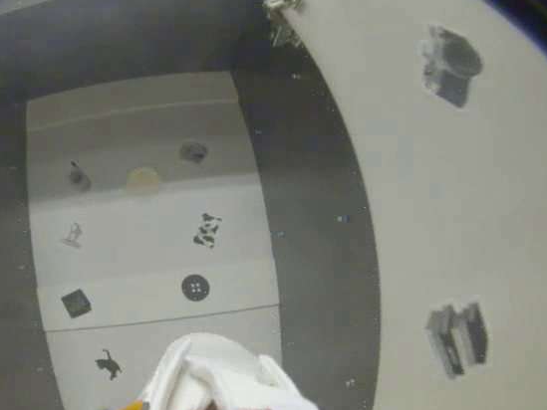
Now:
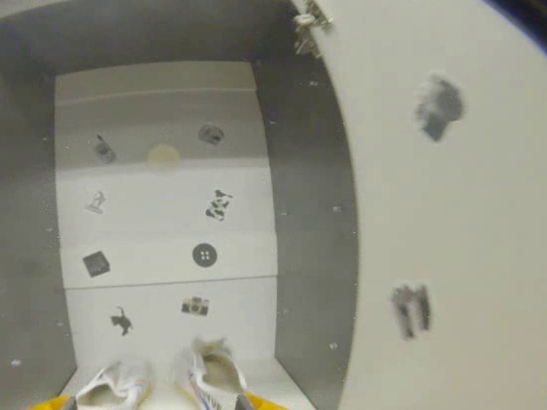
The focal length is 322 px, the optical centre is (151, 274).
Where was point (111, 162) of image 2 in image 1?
[86, 190]
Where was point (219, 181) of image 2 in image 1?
[206, 203]
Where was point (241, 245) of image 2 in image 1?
[236, 273]
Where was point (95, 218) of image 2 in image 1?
[72, 253]
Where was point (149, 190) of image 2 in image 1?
[129, 218]
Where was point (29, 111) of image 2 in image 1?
out of view
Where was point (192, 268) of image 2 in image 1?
[183, 302]
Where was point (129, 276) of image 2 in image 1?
[113, 315]
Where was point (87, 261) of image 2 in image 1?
[66, 300]
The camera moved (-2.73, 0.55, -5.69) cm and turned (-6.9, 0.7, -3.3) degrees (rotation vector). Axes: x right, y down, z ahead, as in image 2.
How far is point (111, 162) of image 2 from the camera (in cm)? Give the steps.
In image 1: (86, 190)
Lens distortion: too large to triangulate
Depth ≈ 49.0 cm
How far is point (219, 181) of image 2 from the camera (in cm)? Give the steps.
In image 1: (206, 203)
Lens distortion: too large to triangulate
Depth ≈ 48.0 cm
